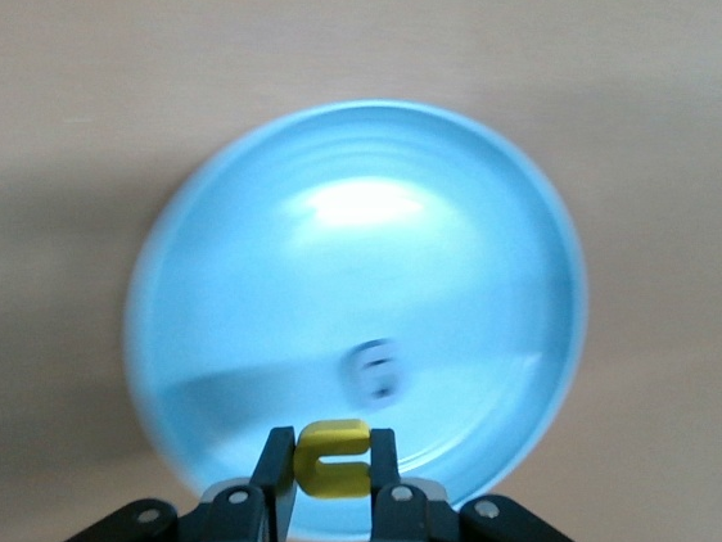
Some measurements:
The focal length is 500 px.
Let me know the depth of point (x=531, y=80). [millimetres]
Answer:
233 millimetres from the camera.
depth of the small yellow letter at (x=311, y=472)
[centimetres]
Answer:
Estimated at 14.2 centimetres.
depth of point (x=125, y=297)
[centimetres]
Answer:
It's 21.1 centimetres away.
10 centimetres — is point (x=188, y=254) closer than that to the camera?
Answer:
No
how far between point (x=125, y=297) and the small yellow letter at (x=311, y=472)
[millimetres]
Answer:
That's roughly 120 millimetres.
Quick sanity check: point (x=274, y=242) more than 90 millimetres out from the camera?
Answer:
Yes
